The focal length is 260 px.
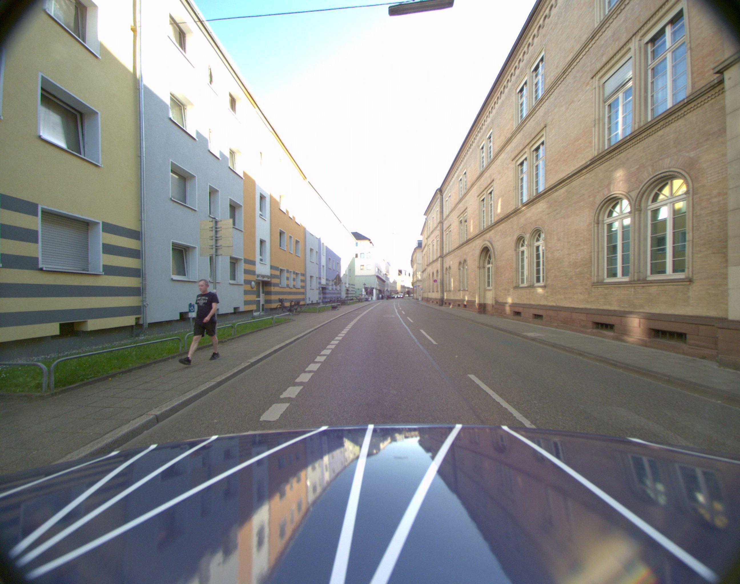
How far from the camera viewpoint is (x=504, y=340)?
9.41m

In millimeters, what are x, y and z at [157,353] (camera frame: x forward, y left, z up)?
(6419, 5290, -1453)

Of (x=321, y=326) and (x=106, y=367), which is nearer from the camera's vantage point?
(x=106, y=367)

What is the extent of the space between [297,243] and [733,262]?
2259 centimetres

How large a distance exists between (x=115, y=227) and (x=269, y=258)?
9.59 meters

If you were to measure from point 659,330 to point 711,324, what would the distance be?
3.45ft

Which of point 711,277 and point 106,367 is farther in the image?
point 711,277

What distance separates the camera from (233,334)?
910cm

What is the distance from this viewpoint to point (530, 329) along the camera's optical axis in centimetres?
1134

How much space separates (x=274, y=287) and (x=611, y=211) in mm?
16872

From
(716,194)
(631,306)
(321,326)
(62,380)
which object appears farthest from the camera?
(321,326)

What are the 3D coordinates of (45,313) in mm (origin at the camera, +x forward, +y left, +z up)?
(5547, 6961, -390)

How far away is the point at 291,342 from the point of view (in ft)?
28.3

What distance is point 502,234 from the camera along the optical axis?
610 inches

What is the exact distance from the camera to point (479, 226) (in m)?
19.3

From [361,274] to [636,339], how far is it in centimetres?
6046

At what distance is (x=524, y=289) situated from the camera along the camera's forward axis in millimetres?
12984

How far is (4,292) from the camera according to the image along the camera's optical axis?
16.1 ft

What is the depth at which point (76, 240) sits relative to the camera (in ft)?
20.9

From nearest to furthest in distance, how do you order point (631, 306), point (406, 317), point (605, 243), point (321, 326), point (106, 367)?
point (106, 367) → point (631, 306) → point (605, 243) → point (321, 326) → point (406, 317)

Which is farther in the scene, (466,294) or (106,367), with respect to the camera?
(466,294)

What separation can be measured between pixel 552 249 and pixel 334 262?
91.3 feet

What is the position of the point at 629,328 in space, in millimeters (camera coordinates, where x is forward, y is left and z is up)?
(7415, -7359, -955)
